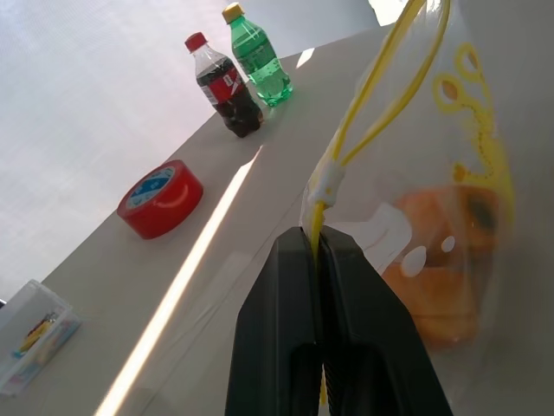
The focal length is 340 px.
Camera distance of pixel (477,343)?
Depth: 16.6 cm.
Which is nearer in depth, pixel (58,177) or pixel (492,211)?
Pretty sure it's pixel (492,211).
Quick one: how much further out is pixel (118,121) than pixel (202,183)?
28.5 cm.
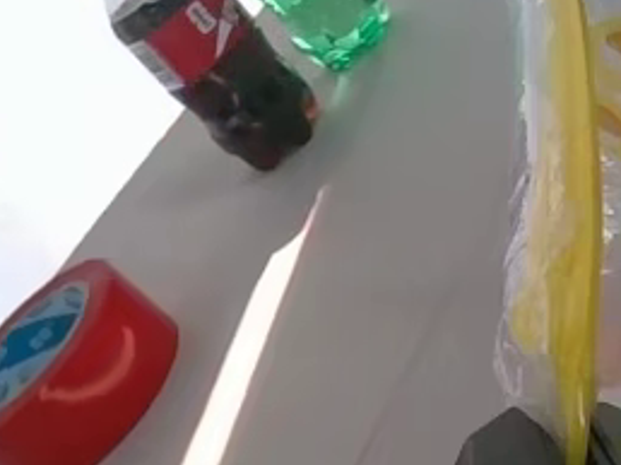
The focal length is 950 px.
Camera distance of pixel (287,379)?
Depth: 39.9 cm.
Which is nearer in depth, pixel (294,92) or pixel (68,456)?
Pretty sure it's pixel (68,456).
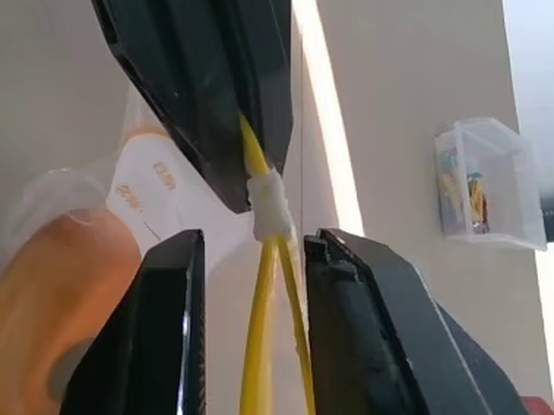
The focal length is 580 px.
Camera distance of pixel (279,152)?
Depth: 11.4 cm.
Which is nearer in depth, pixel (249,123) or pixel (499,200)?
Pretty sure it's pixel (249,123).
